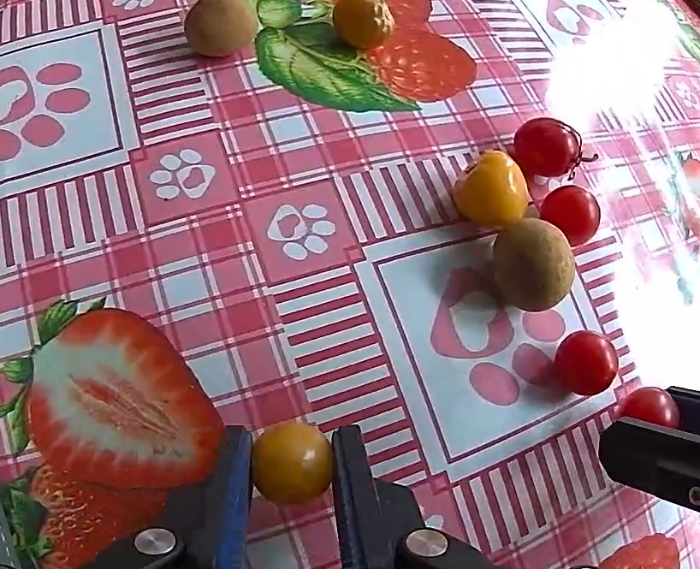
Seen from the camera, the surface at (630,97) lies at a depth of 214 millimeters.
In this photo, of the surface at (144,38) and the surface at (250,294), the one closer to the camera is the surface at (250,294).
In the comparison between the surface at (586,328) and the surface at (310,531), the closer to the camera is the surface at (310,531).
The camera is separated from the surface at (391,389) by 144 millimeters.
